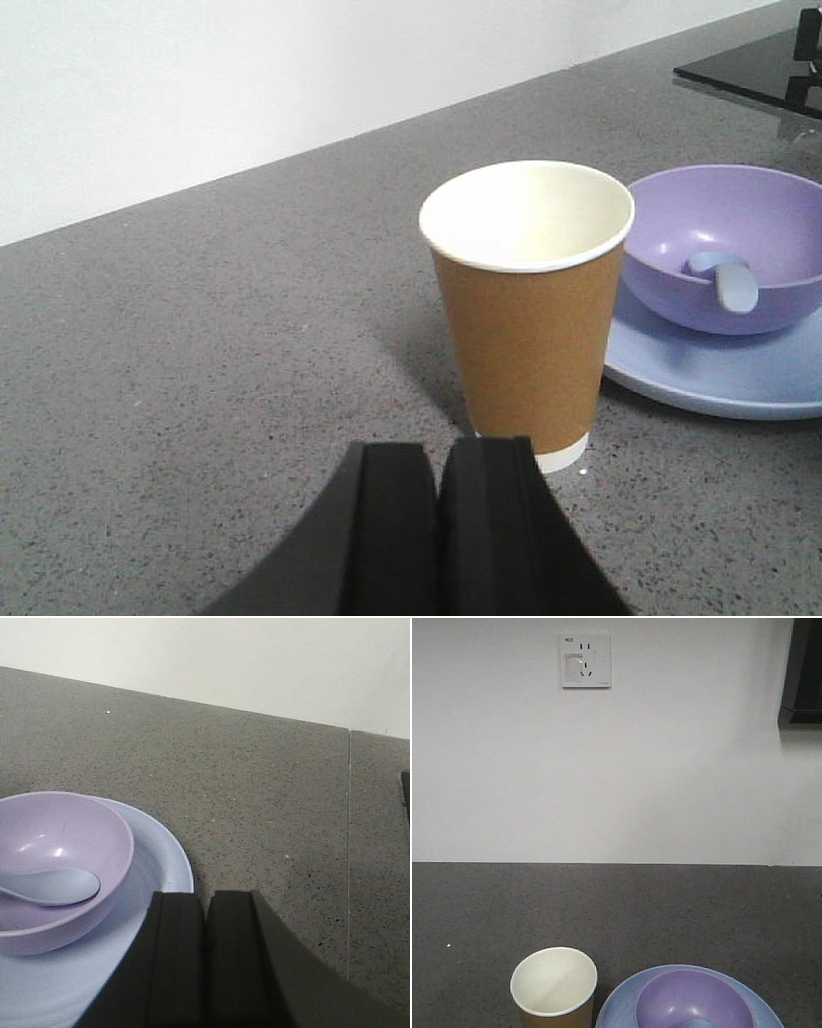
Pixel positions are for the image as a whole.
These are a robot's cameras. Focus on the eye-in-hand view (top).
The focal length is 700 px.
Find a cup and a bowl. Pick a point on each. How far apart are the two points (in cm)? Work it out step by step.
Cup: at (530, 313), depth ≈ 27.4 cm
Bowl: at (742, 245), depth ≈ 45.1 cm
Offset across the image ≈ 16.4 cm
Depth offset = 45.1 - 27.4 = 17.7 cm
Straight-line distance = sqrt(offset across the image^2 + depth offset^2) = sqrt(16.4^2 + 17.7^2) = 24.1 cm
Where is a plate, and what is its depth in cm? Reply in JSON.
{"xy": [797, 374], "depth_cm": 36.9}
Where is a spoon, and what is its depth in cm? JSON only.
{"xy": [727, 277], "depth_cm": 35.6}
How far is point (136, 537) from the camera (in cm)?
33.6
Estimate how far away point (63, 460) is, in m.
0.385
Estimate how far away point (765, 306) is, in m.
0.361
